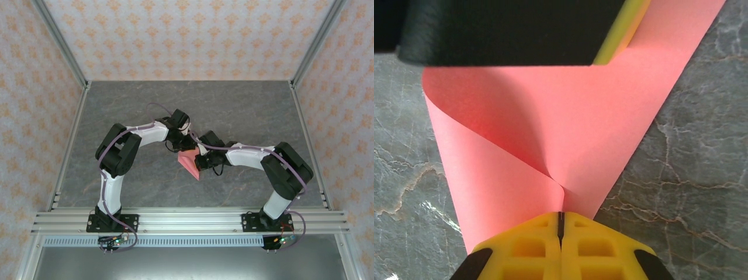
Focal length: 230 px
A straight line from the sheet @ (x=549, y=122) to point (x=491, y=215) would be 4.9 cm long.
Measured from the camera, the closer of point (x=612, y=235) and the sheet @ (x=549, y=122) is point (x=612, y=235).
Point (x=491, y=215) lies at roughly 10.2 cm from the camera.
Point (x=463, y=201) is at a depth of 10.8 cm.
Point (x=686, y=140) is at a depth of 7.9 cm.
The picture puts point (x=711, y=54) at a depth of 7.4 cm.
Point (x=532, y=95) is at a depth of 9.6 cm.
Seen from the camera, point (x=479, y=229) lies at a depth of 10.5 cm.
